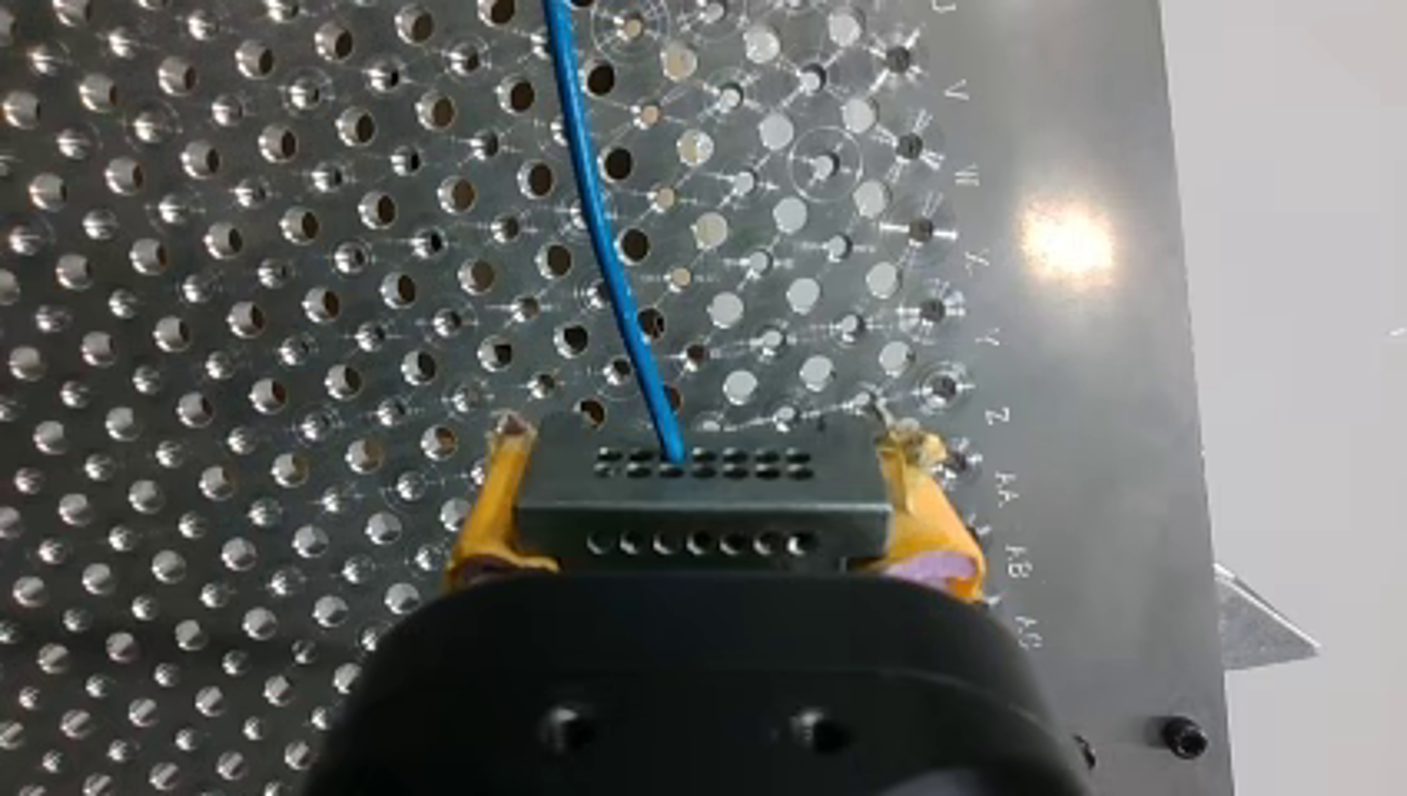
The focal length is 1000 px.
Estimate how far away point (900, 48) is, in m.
0.25
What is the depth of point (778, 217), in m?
0.26
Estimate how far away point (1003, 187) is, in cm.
25.6
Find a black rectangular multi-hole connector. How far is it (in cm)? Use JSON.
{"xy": [774, 499], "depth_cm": 11.1}
